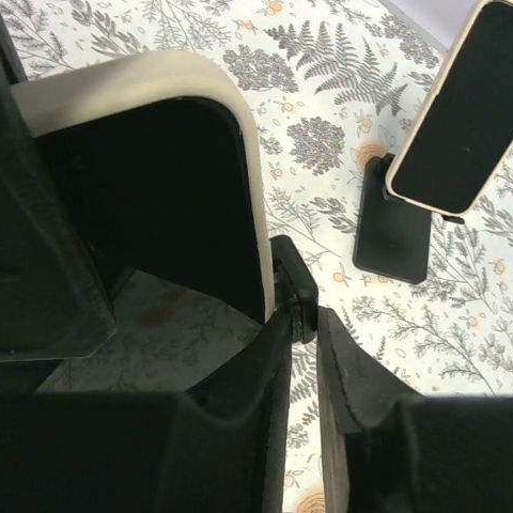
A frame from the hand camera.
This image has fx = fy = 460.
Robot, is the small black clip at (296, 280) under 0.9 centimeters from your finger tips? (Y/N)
N

